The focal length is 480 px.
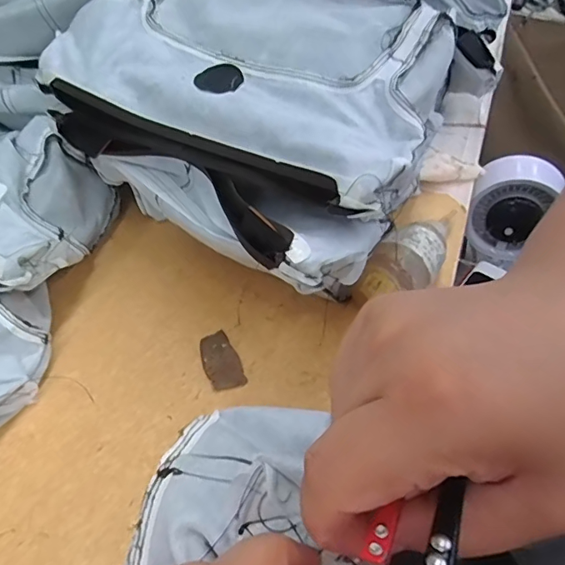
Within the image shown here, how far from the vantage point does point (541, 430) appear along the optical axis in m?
0.115

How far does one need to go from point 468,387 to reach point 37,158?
447mm

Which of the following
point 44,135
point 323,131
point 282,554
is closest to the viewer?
point 282,554

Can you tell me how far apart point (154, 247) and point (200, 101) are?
0.188m

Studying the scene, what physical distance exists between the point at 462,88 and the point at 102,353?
58.3cm

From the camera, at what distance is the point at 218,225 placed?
36.2 cm

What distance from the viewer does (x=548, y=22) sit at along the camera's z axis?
42.50 inches

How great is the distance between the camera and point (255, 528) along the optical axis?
0.164 meters

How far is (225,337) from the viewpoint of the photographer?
41.7 cm

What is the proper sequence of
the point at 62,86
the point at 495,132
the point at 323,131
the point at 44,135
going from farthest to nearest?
the point at 495,132, the point at 44,135, the point at 62,86, the point at 323,131

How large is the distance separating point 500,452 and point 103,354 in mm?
356

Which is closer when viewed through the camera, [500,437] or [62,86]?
[500,437]

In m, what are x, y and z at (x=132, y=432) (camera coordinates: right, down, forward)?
(-0.114, 0.114, 0.361)

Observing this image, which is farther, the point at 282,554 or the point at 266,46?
the point at 266,46

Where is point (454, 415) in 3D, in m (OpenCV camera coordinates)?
(0.041, 0.031, 0.115)

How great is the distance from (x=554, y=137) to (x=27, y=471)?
131.1cm

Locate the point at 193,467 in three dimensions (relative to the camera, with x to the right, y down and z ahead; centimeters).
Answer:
(-3.5, 7.3, 19.0)

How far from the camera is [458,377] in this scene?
11.9cm

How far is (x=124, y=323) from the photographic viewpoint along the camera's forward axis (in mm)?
429

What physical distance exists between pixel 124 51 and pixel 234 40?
0.305 feet

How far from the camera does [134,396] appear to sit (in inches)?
14.95

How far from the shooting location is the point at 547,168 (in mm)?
742

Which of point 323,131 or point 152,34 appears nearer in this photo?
point 323,131
